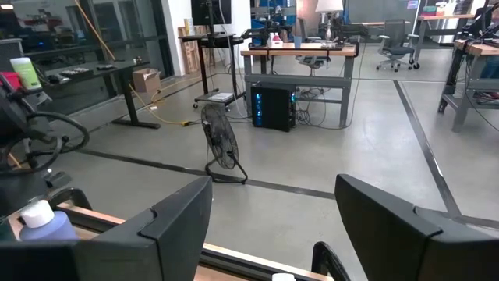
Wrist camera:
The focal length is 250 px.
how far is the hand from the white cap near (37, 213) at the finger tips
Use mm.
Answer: The fingertips are 348 mm from the white cap near (37, 213).
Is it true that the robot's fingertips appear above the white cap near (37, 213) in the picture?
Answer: Yes.
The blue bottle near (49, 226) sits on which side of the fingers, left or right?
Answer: Left, as far as I can tell.
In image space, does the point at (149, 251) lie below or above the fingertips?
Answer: In the picture, the point at (149, 251) is below the fingertips.
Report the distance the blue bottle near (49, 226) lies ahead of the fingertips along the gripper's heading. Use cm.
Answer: Approx. 16 cm.
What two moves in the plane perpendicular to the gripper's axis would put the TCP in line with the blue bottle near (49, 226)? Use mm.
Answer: Aligning the claw with the blue bottle near (49, 226) in gripper coordinates takes 269 mm left and 156 mm down.
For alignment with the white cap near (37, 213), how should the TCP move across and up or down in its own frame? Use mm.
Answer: To line the gripper up with the white cap near (37, 213) in its own frame, it should move 278 mm left and 136 mm down.
